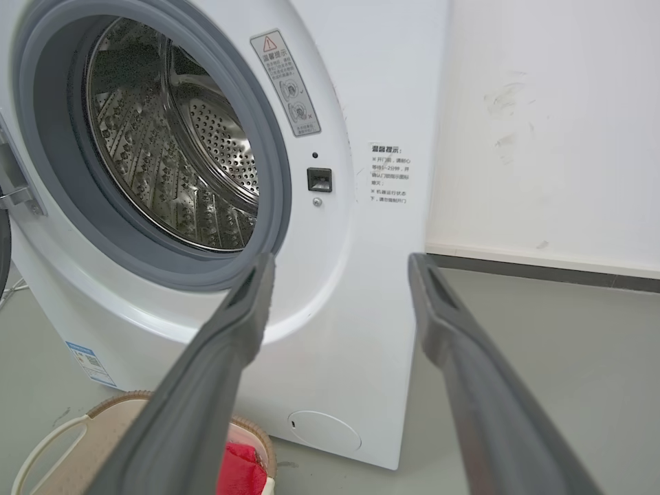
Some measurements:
Q1. Going by depth from the camera, is the point at (x=296, y=108) the nearer one relative to the point at (x=641, y=302)?
A1. yes

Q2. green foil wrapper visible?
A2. no

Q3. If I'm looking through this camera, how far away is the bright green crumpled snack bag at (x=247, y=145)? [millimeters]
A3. not visible

Q4. What's the camera's distance to the dark skirting at (x=557, y=271)? [millimeters]
A4. 865 mm

Q5. What depth does the camera see the point at (x=250, y=407) at? [millimeters]
A5. 529 mm

